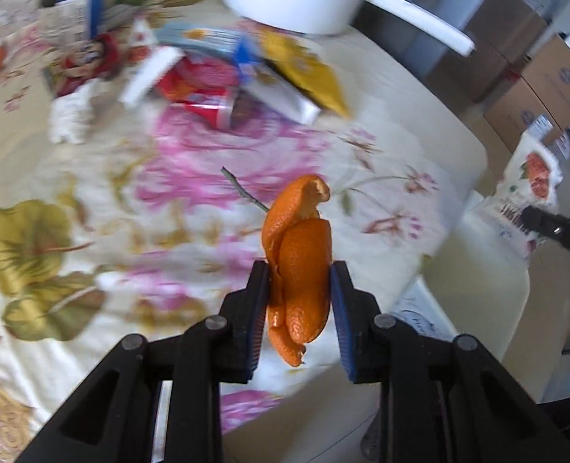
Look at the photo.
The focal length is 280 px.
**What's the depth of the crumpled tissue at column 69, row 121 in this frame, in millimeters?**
Approx. 172 mm.

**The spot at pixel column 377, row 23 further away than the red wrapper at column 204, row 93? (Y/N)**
Y.

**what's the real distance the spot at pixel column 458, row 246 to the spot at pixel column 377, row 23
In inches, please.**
Approx. 19.6 in.

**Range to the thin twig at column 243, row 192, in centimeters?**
Approx. 21.4 cm.

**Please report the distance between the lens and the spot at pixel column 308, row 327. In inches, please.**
Approx. 4.4 in.

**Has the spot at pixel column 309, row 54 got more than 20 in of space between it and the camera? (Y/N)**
N.

